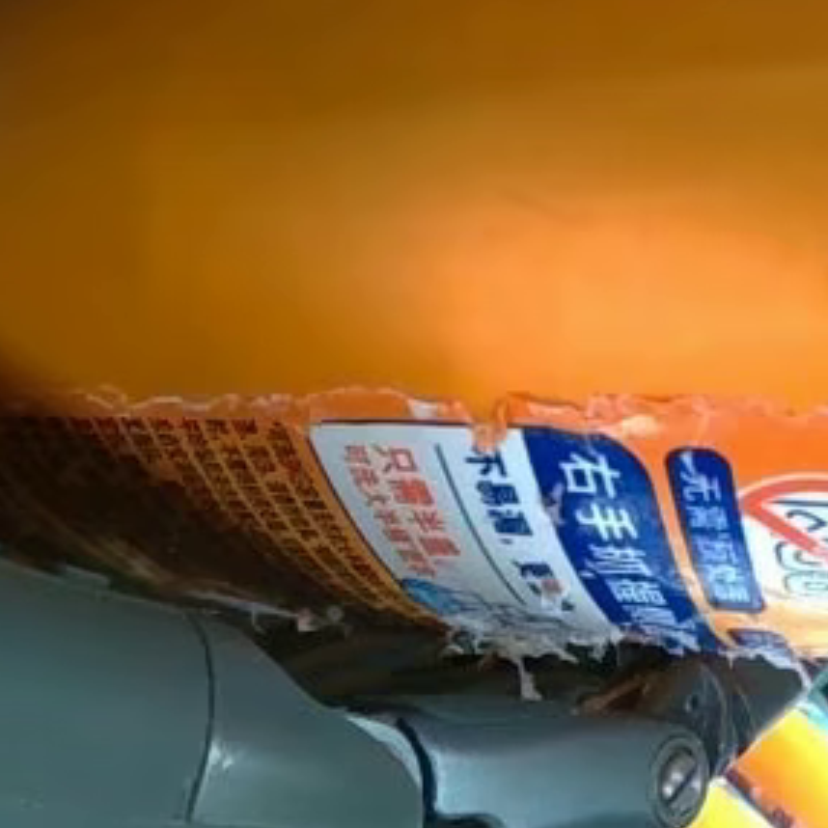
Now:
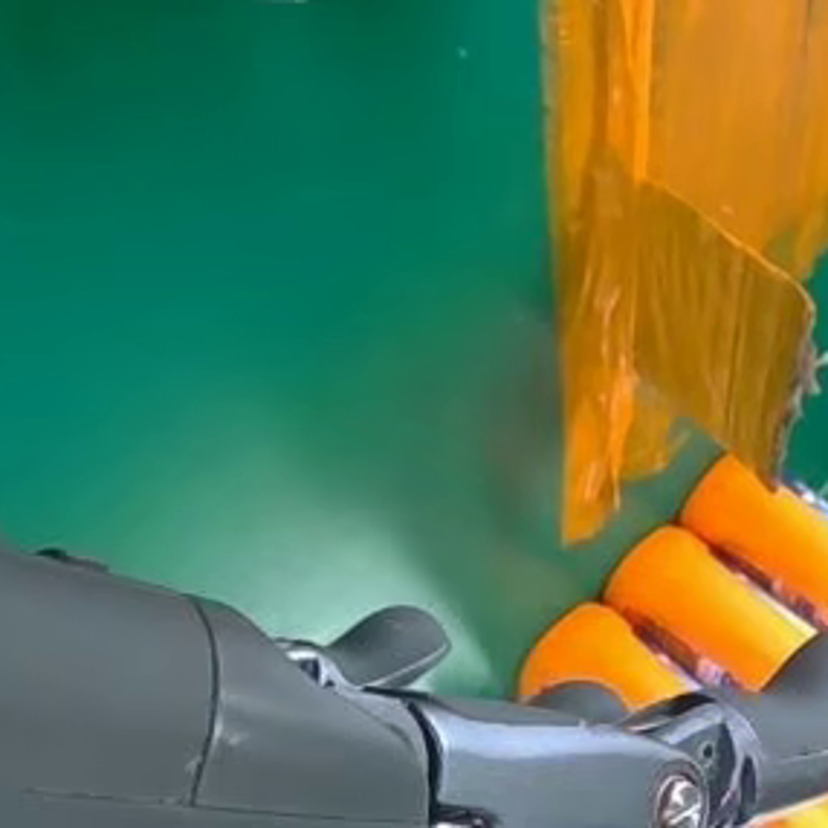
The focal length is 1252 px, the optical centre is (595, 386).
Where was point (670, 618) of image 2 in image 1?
hidden
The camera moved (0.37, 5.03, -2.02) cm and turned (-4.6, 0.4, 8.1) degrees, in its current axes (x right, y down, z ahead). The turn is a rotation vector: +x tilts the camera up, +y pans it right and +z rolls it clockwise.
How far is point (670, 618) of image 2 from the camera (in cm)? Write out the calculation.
Same point in image 1: hidden, so can't triangulate
Depth by eye ≈ 80.3 cm
